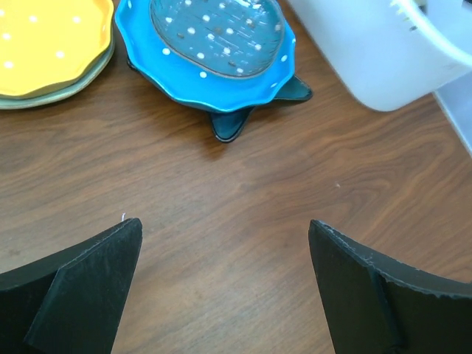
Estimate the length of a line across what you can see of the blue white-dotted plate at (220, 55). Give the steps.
Actual size ≈ 18.1 cm
Edge pixels: (128, 56), (293, 56)
Size in the image = 293 - 128 = 165 px
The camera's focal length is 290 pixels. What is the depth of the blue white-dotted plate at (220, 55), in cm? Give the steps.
Depth = focal length × actual size / size in the image = 290 × 18.1 / 165 = 31.8 cm
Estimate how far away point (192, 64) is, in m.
0.304
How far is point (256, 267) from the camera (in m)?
0.315
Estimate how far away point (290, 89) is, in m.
0.346
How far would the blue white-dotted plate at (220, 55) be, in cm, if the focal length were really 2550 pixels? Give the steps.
Depth = focal length × actual size / size in the image = 2550 × 18.1 / 165 = 279.7 cm
